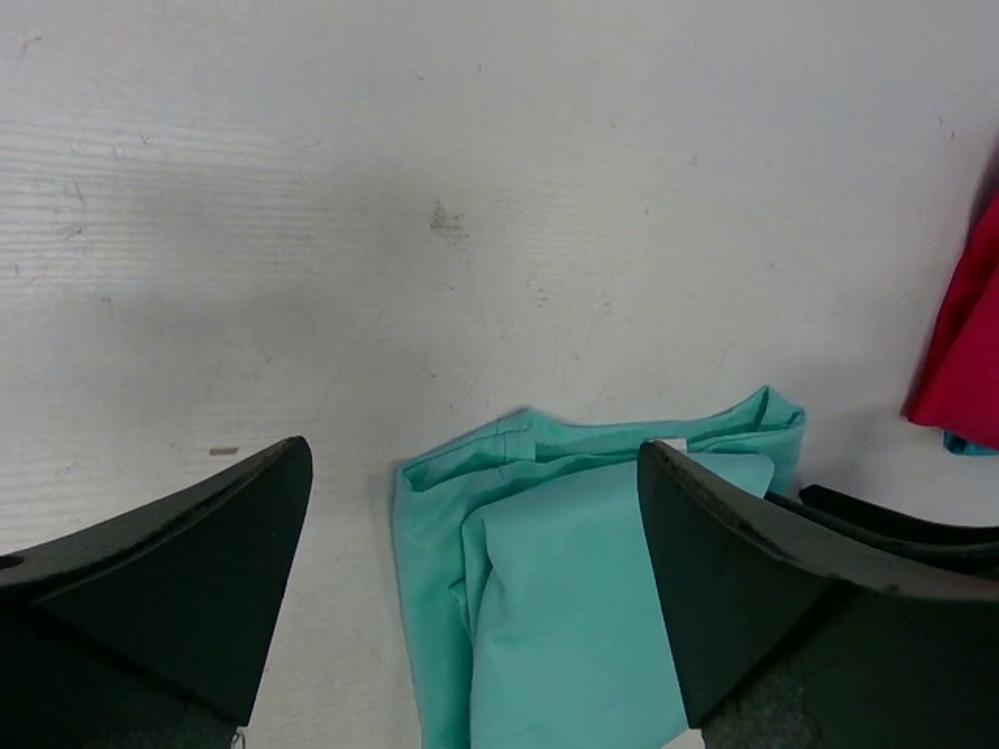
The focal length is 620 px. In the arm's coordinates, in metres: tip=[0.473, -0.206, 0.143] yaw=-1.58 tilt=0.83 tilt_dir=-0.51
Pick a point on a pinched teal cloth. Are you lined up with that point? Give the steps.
Pinched teal cloth: pixel (536, 632)
Going straight down, the gripper lands at: (352, 374)
Offset right in the picture ~ 0.076 m
Offset up in the picture ~ -0.126 m
Picture right, in the arm's axes = (cos(yaw), sin(yaw)) = (cos(-1.58), sin(-1.58)) = (-0.009, -1.000)
Picture up, in the arm's axes = (-sin(yaw), cos(yaw)) = (1.000, -0.009)
Move = offset right * picture right + offset up * picture up = 0.076 * (-0.009, -1.000) + (-0.126) * (1.000, -0.009) = (-0.127, -0.075) m
Goal = tip + move = (0.473, -0.206) + (-0.127, -0.075) = (0.346, -0.281) m
Length of the move = sqrt((-0.127)**2 + (-0.075)**2) = 0.147 m
Lined up (within 0.02 m)? 0.147 >= 0.02, so no
